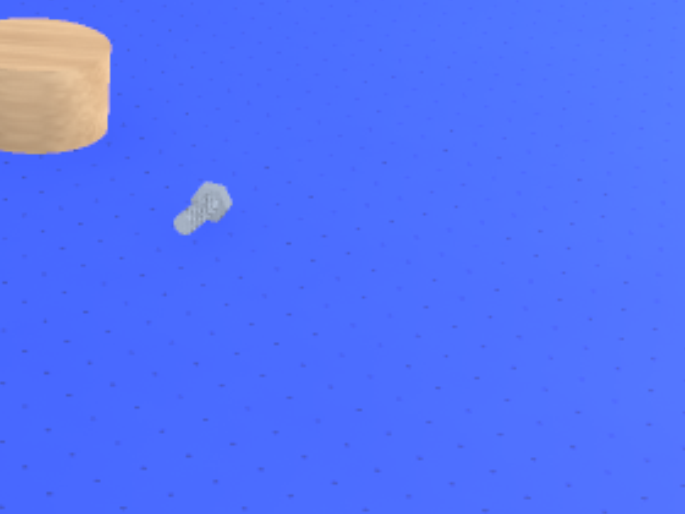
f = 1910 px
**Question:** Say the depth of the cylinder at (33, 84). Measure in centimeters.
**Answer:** 71.4

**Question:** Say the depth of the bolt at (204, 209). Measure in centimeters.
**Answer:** 67.5

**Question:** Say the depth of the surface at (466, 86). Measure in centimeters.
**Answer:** 83.1

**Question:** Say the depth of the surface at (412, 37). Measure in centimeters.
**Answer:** 88.2

